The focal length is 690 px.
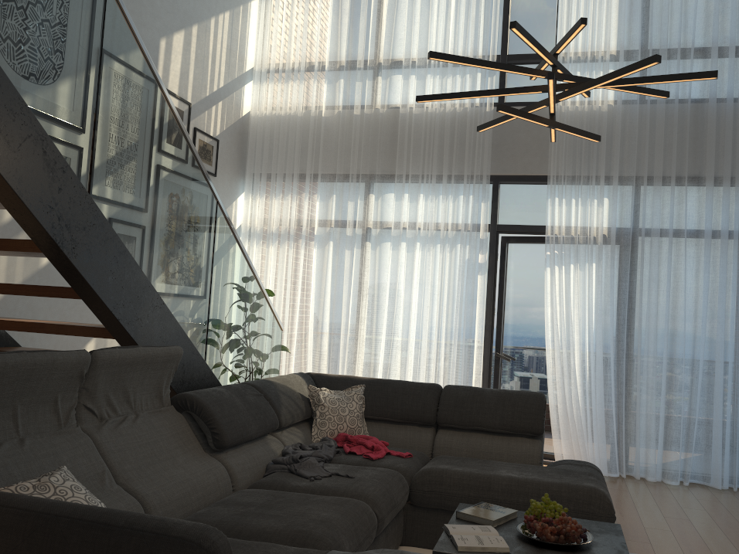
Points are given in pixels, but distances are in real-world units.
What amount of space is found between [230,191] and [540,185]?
2828mm

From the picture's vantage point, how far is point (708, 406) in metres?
5.39

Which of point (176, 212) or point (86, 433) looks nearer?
point (86, 433)

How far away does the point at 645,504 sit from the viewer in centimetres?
468

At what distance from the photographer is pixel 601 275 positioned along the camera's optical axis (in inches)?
218

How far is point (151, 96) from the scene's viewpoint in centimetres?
316

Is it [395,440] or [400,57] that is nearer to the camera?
[395,440]

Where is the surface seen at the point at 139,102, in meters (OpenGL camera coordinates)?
(-1.03, 0.78, -3.07)

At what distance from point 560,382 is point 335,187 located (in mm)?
2665

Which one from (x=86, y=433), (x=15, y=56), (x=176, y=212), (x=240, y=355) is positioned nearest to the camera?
(x=15, y=56)

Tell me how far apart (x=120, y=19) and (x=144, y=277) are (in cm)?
111

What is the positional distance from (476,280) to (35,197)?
13.6 feet

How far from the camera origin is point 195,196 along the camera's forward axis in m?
3.57

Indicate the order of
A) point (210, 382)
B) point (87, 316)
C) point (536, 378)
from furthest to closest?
1. point (536, 378)
2. point (87, 316)
3. point (210, 382)

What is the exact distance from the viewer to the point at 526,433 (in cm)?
406

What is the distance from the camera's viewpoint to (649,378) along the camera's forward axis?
17.8ft

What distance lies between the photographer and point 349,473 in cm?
330

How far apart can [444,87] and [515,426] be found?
3.32m

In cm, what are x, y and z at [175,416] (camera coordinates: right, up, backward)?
(-87, -63, -308)

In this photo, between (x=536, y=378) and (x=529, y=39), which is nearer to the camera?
(x=529, y=39)

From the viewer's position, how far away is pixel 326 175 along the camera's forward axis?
626 cm

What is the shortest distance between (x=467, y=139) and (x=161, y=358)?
380 centimetres

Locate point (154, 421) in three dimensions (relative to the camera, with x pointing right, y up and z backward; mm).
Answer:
(-913, -615, -2925)
